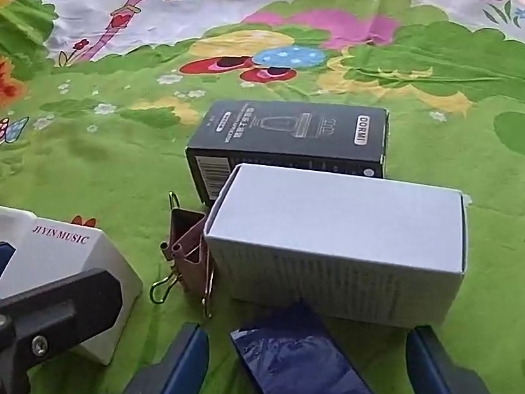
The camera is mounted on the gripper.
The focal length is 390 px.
**Question:** Measure the width of the larger white box at (353, 246) from the image. In meters, please. Reply in plain English.
**Answer:** The real-world width of the larger white box at (353, 246) is close to 0.050 metres.

**Question:** The length of the larger white box at (353, 246) is what? In meters, please. Reply in plain English.
**Answer:** The estimated length of the larger white box at (353, 246) is 0.082 metres.

**Question:** Which object, the white cube box at (52, 252) or the black box at (286, 134), has more distance to the camera? Reply in plain English.
**Answer:** When the white cube box at (52, 252) and the black box at (286, 134) are compared by camera distance, the farther is the black box.

